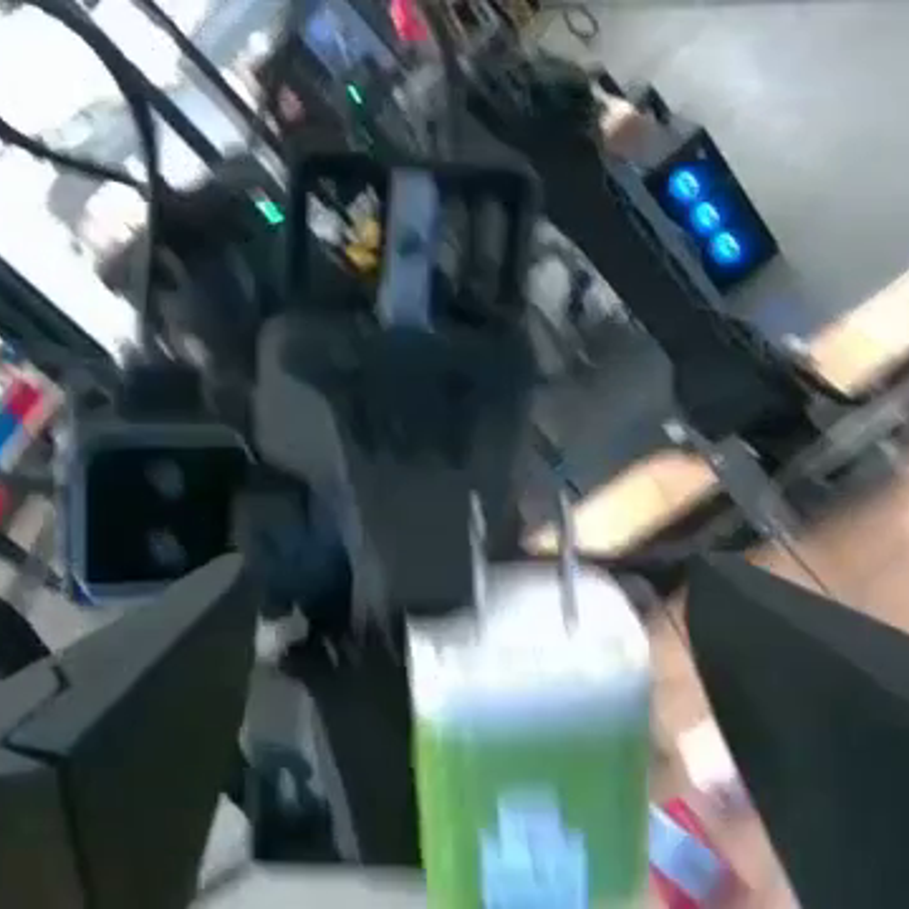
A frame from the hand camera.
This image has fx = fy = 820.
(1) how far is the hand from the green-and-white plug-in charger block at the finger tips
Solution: 1.8 inches.
